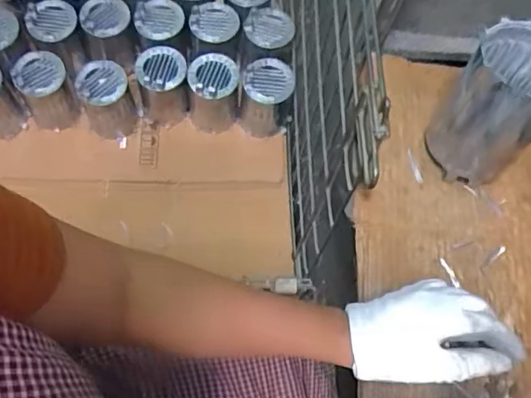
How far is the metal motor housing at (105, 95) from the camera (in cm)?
95.5
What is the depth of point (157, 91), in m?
0.914
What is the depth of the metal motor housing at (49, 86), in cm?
94.5
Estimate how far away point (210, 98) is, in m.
0.906
